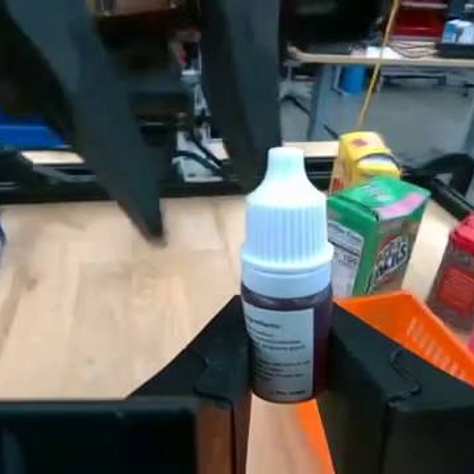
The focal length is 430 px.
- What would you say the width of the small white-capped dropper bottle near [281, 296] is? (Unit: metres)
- Around 0.017 metres
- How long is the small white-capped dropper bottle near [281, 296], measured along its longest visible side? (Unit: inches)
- Around 1.9 inches
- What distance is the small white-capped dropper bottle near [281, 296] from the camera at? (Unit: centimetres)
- Around 7.7 centimetres
